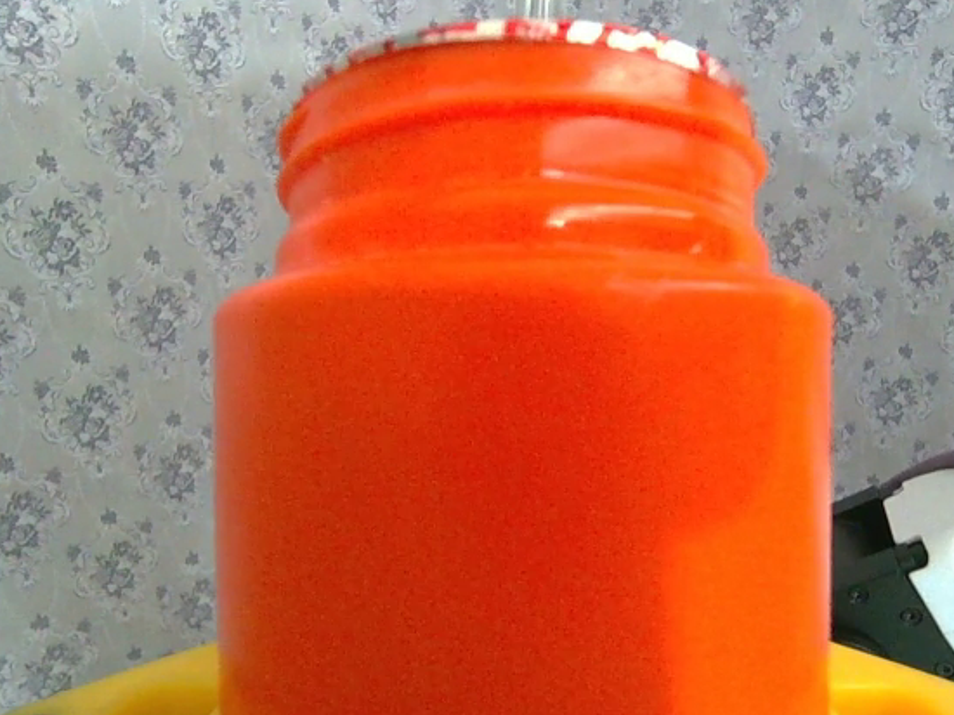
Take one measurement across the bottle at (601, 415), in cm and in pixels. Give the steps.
Actual size ~ 5.2 cm
Endpoints: (217, 415), (829, 415)
Size in pixels = 829 - 217 = 612 px
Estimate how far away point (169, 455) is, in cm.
55.2
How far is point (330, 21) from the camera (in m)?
0.505
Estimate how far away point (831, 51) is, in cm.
55.2
